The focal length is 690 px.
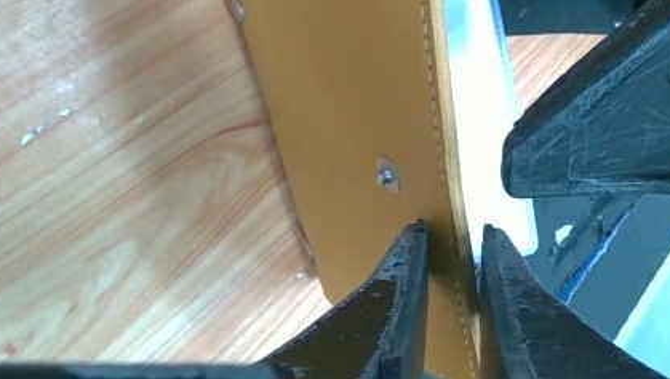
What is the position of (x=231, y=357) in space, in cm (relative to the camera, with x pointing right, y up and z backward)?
(-2.9, -4.8, -21.1)

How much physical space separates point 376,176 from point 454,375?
0.159 ft

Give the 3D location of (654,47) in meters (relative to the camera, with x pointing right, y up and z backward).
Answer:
(0.054, 0.024, -0.110)

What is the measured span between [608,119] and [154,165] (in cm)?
11.8

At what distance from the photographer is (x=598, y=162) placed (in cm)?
12.1

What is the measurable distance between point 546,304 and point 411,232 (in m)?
0.042

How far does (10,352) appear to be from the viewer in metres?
0.175

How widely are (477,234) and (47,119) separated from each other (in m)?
0.103

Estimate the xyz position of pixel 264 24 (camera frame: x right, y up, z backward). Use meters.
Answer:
(-0.017, 0.041, -0.177)

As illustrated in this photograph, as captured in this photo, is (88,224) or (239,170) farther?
(239,170)

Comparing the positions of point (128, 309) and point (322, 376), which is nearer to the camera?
point (322, 376)

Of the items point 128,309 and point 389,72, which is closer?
point 389,72

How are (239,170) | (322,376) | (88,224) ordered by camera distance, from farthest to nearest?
(239,170), (88,224), (322,376)

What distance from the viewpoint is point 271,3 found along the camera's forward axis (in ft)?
0.555

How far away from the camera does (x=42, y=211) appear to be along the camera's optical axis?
174 millimetres

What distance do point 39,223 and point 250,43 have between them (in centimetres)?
6.7

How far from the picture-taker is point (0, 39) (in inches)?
6.41

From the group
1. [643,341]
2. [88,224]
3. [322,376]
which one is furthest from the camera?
[643,341]

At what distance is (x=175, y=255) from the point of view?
0.195 metres

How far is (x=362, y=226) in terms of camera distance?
17.6 centimetres

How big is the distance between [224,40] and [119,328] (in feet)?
0.261

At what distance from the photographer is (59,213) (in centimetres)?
17.7

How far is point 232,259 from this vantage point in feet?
0.675
